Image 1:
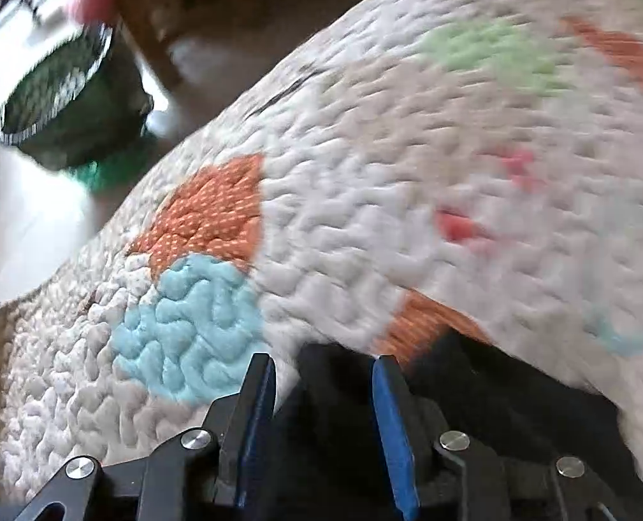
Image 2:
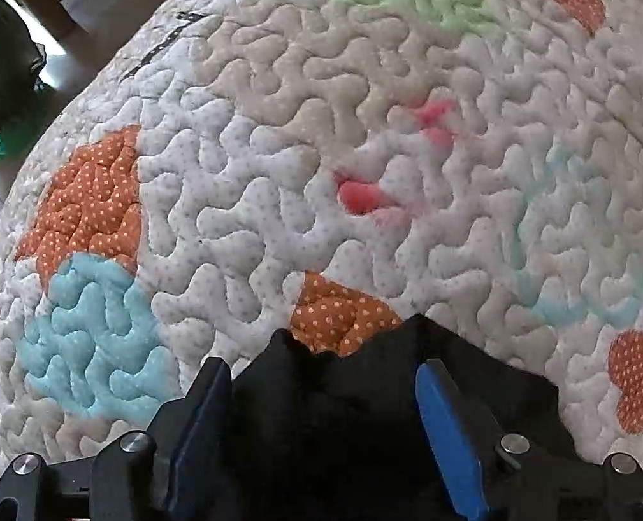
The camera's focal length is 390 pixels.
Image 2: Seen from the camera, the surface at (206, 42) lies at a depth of 7.2 inches.
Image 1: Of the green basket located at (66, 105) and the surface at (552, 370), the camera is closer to the surface at (552, 370).
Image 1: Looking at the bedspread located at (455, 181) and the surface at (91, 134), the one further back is the surface at (91, 134).
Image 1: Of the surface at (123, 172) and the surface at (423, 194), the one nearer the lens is the surface at (423, 194).
